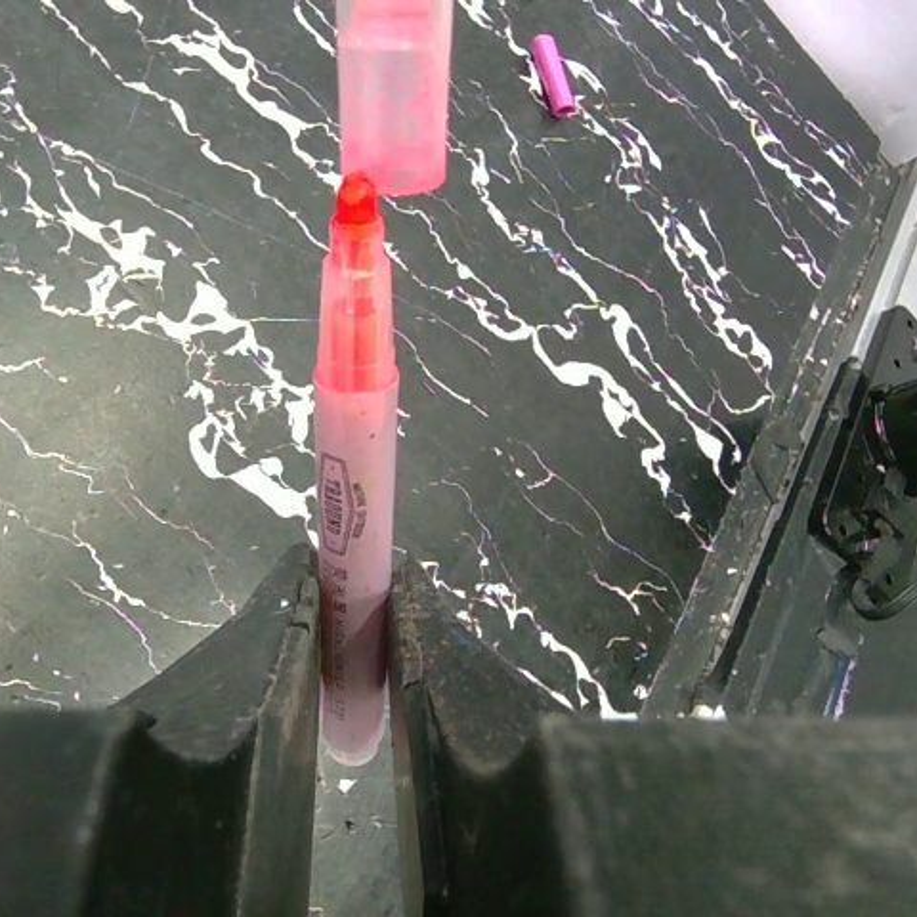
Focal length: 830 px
### To focus on the pen seen at (356, 371) instead of the pink cap seen at (547, 62), should a photographer set the lens nearer or farther?
nearer

### If an ultrasonic sensor beside the lens pinged both, which echo would return first: the pink cap seen at (547, 62) or the pen seen at (356, 371)?
the pen

### If the pink cap seen at (547, 62) were shoved straight toward the pen seen at (356, 371), which way would it slide in the camera's view, right or left?
left

### If the camera image is displayed rotated a half-turn, which side, right or left, would the pen seen at (356, 371) be on relative to the pink cap seen at (547, 62)?
right

